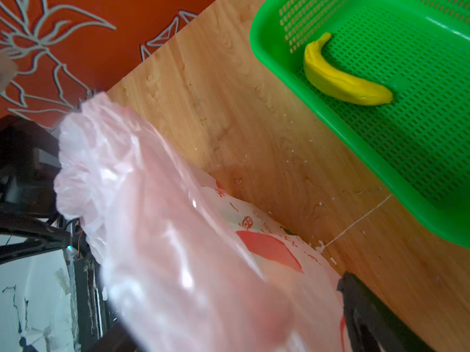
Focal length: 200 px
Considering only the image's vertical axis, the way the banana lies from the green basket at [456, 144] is up.
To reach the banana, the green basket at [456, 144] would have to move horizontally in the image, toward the left.
